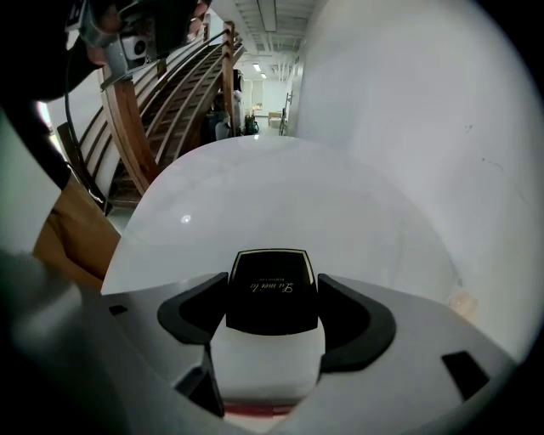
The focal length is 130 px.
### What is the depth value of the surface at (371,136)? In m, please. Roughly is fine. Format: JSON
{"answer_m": 0.4}

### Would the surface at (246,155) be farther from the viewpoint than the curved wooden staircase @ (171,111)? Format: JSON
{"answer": false}

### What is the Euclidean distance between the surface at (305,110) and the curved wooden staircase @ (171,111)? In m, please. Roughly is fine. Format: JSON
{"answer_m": 1.9}

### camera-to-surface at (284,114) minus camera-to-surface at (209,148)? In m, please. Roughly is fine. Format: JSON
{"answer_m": 2.7}

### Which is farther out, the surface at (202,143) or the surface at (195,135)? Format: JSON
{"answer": "surface at (202,143)"}

